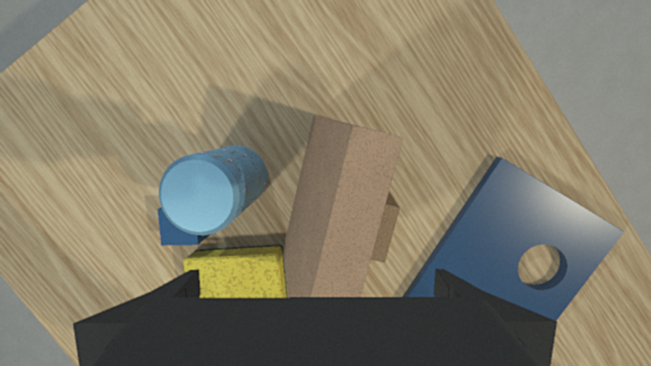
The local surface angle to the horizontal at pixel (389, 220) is 0°.
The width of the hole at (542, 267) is 5.1 cm.
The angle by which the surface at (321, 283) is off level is 12°.
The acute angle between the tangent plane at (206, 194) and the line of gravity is 90°.
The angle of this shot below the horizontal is 81°.
